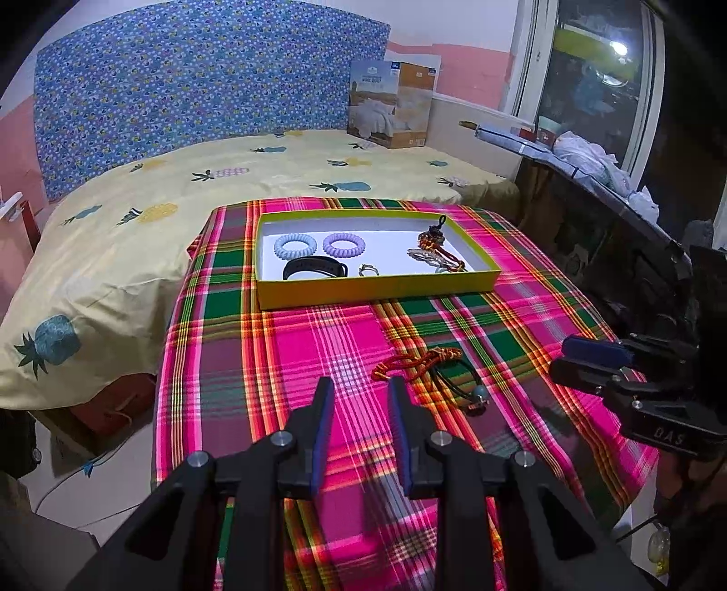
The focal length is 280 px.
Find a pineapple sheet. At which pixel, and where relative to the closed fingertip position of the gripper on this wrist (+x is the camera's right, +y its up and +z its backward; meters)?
(136, 214), offset (-0.567, 0.284, -0.381)

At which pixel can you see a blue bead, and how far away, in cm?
[479,393], 20.6 cm

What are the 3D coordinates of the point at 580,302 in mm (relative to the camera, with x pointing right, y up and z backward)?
(365, 17, -357)

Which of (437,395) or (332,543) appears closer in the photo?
(332,543)

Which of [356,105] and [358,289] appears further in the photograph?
[356,105]

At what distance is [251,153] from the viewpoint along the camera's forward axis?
0.966m

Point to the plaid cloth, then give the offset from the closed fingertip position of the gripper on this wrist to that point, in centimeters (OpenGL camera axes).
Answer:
[318,346], offset (-3.4, 0.6, -10.1)

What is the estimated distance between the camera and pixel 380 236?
38.3cm

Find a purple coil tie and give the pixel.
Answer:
(344, 242)

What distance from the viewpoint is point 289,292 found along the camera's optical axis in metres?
0.247

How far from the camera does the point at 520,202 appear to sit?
44.46 inches

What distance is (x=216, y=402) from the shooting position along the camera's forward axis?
17.8cm

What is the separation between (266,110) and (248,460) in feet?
5.096

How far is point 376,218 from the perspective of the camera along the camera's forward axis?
0.384 m

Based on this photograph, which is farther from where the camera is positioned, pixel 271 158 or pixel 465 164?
pixel 465 164

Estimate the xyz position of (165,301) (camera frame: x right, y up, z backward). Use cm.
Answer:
(-33.6, 1.9, -40.0)

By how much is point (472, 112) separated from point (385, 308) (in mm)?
1475

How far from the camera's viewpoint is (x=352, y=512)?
14.0 cm

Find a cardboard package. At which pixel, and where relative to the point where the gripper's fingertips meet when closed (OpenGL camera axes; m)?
(391,109), offset (0.164, 1.078, -1.029)

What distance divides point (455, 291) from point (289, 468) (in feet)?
0.921

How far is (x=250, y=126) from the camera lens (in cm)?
110.8

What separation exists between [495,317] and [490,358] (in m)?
0.066

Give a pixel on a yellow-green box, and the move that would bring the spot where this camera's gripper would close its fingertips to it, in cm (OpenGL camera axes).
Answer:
[377,293], offset (1.8, 5.3, -14.6)
